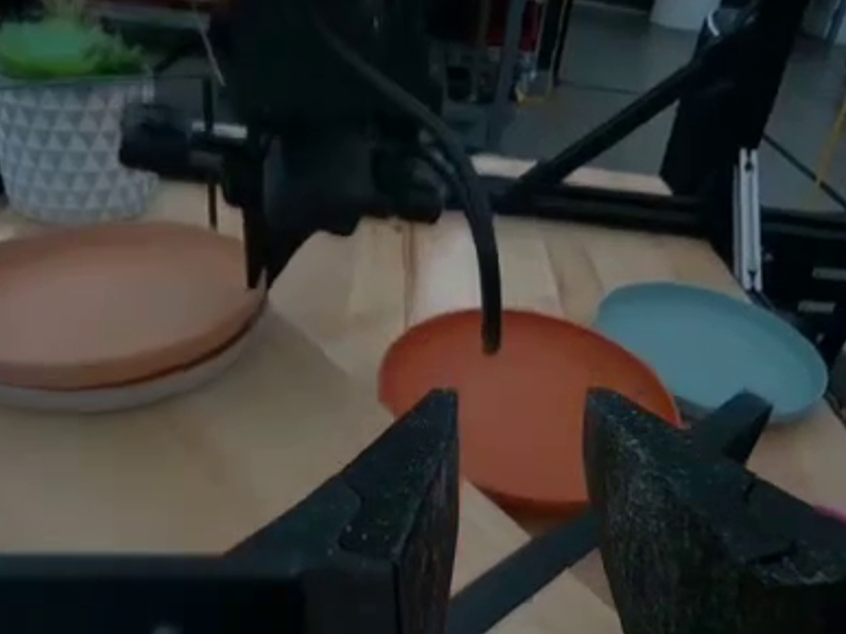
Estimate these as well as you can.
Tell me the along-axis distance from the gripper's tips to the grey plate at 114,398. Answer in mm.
235 mm forward.
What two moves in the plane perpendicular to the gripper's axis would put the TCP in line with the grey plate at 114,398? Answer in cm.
The gripper should go 19.7 cm to the left and 11.8 cm down.
